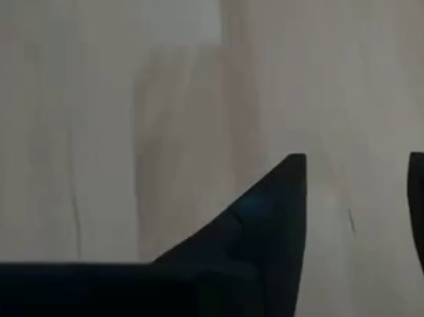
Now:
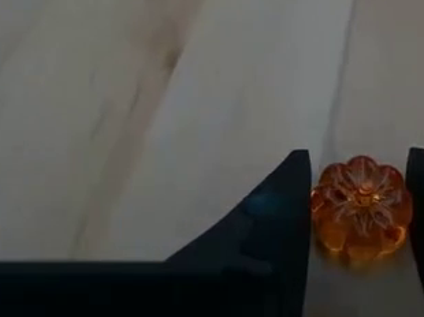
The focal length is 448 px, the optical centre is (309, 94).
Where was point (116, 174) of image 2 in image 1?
out of view
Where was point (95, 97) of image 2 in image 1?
out of view
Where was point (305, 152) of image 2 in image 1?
on the gripper
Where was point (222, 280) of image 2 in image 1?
on the gripper
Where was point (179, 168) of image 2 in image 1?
out of view
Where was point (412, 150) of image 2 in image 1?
on the gripper
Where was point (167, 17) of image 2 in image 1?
out of view
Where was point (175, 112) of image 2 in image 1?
out of view
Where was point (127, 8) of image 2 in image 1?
out of view
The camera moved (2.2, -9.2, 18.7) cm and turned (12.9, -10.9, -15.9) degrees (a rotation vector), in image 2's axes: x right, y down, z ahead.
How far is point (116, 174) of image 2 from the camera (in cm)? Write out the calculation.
Same point in image 1: out of view, so can't triangulate
Depth by eye ≈ 10.5 cm
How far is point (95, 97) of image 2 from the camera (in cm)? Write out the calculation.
Same point in image 1: out of view, so can't triangulate
Depth by eye ≈ 11.5 cm
